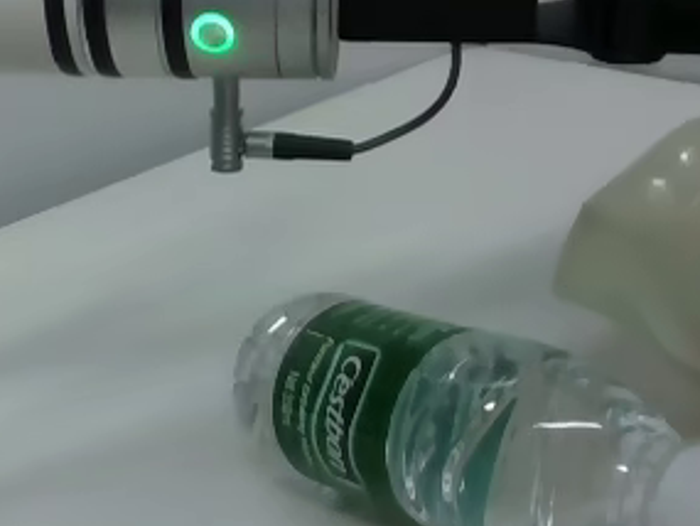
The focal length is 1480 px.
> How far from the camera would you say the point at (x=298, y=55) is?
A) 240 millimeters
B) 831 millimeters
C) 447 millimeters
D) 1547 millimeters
C) 447 millimeters
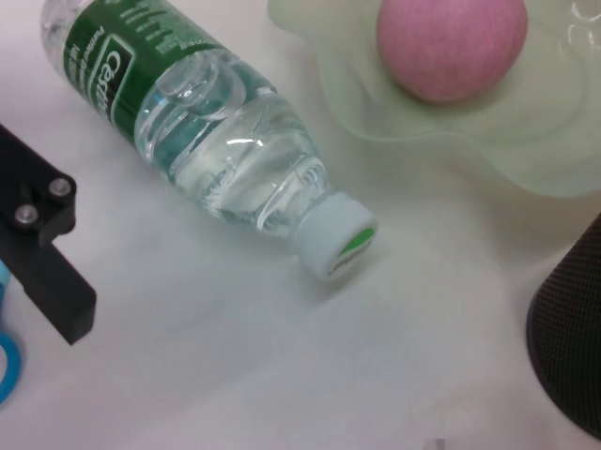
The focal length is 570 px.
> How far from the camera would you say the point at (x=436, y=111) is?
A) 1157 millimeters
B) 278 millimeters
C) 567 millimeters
B) 278 millimeters
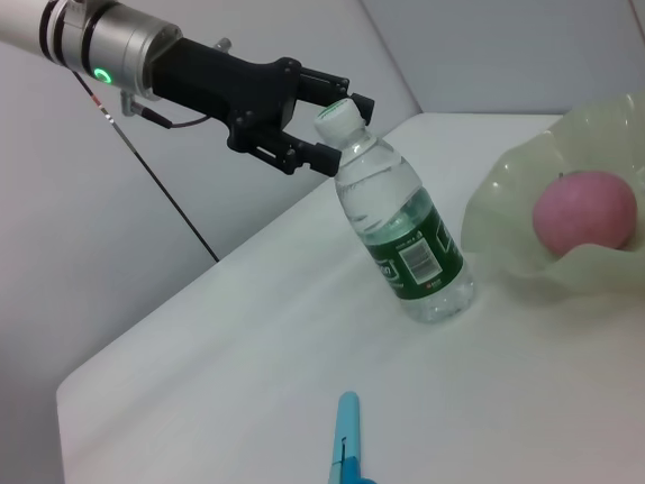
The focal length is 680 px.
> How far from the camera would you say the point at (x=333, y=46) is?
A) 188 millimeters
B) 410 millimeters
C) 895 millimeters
C) 895 millimeters
